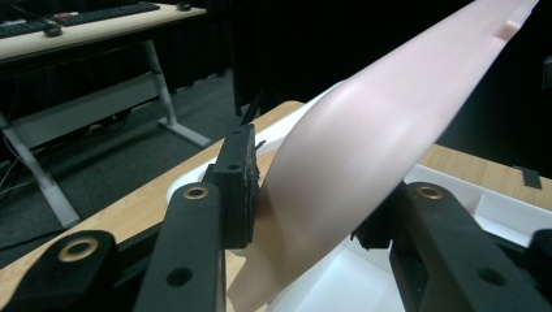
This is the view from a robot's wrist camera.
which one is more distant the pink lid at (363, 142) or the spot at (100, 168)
the spot at (100, 168)
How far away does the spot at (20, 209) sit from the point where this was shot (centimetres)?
approx. 137.3 centimetres
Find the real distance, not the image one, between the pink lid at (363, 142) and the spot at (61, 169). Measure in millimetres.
approx. 1995 millimetres
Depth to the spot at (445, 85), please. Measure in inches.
approx. 3.0 inches
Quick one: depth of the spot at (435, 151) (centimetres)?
approx. 49.8 centimetres
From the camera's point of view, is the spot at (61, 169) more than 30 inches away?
yes
